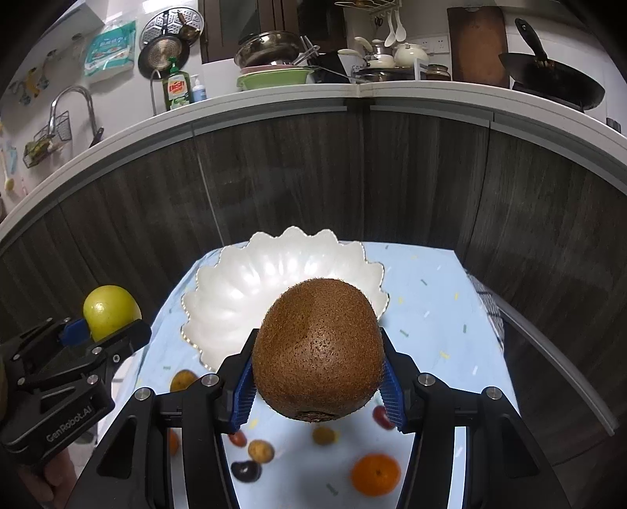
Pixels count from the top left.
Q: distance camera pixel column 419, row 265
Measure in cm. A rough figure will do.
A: about 42 cm
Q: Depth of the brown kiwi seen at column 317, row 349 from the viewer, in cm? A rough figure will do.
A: about 7 cm
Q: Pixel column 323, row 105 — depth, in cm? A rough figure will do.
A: about 51 cm
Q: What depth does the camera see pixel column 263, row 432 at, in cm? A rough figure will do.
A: about 22 cm
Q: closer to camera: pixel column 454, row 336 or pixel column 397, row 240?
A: pixel column 454, row 336
